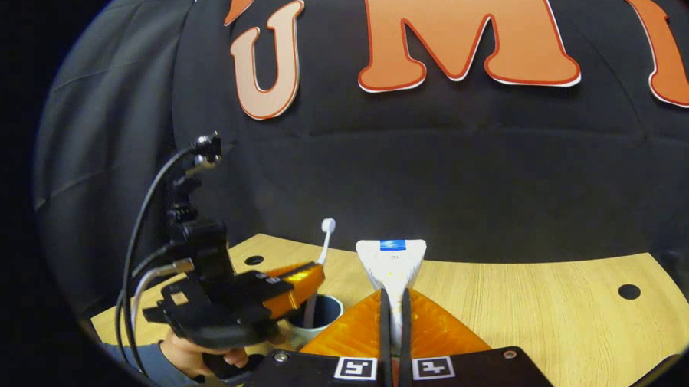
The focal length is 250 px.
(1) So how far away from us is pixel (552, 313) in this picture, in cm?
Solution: 21.1 centimeters
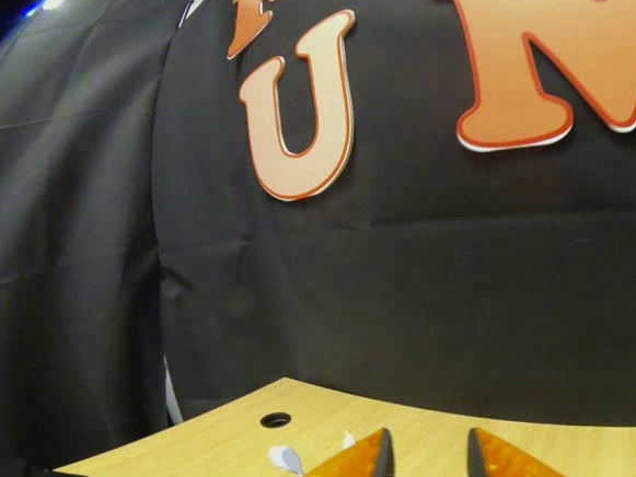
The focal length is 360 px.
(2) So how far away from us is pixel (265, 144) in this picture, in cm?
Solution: 56.9 centimeters
